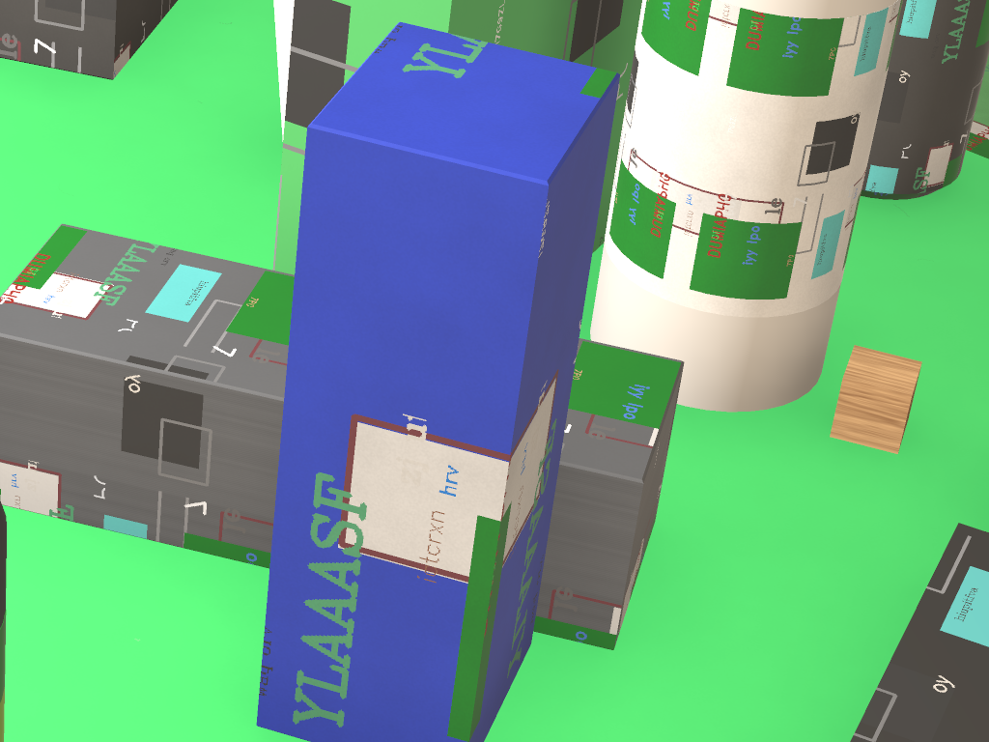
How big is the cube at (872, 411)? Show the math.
Physical span ≈ 3.4 cm
Edges: (864, 444), (887, 352)
Apparent span = sqrt((887 - 864)^2 + (444 - 352)^2) = 95 px
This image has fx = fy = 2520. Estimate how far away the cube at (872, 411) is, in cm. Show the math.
Distance from the camera = focal length * physical span / apparent span = 2520 * 3.4 / 95 = 90.2 cm
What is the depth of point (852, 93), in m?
0.851
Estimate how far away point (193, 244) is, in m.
0.965
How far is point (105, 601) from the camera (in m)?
0.774
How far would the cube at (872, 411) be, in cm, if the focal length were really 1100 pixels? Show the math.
Distance from the camera = focal length * physical span / apparent span = 1100 * 3.4 / 95 = 39.4 cm
